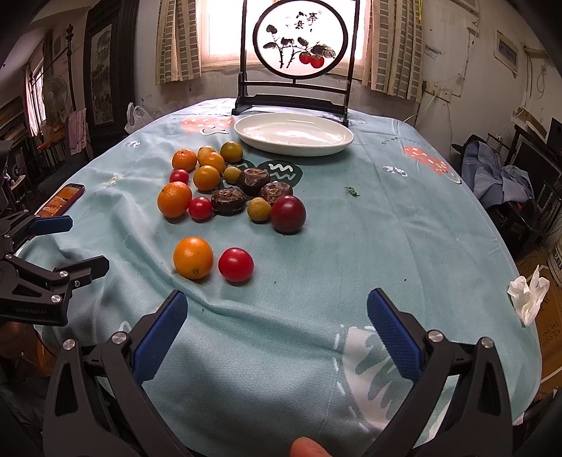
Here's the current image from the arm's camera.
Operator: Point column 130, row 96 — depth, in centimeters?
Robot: 113.9 cm
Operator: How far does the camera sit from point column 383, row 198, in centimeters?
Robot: 29.2 cm
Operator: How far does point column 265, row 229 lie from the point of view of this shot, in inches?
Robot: 9.5 in
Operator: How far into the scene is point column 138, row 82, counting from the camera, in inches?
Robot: 44.8 in
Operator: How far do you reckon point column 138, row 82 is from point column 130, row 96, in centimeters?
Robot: 14.2 cm
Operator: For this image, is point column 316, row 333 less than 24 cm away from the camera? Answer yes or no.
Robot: yes
